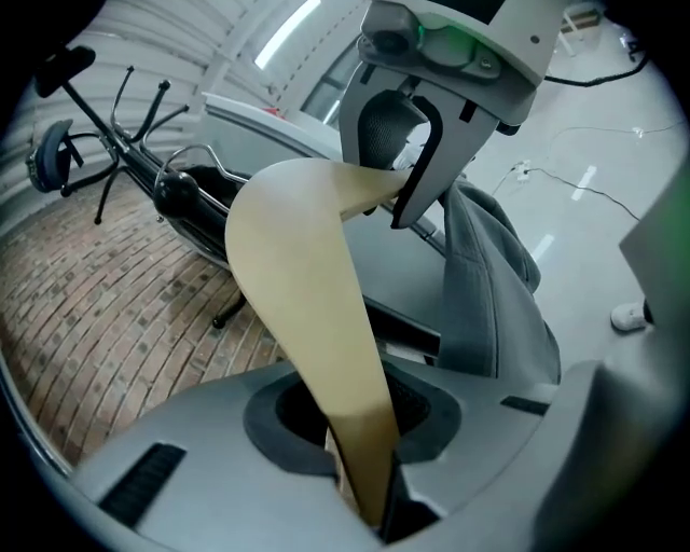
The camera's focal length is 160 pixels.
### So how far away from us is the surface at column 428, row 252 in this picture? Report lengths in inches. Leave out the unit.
19.8

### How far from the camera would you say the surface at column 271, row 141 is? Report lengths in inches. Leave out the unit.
13.3

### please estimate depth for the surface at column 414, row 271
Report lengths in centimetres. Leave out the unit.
53.4

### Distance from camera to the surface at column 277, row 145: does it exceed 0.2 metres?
yes

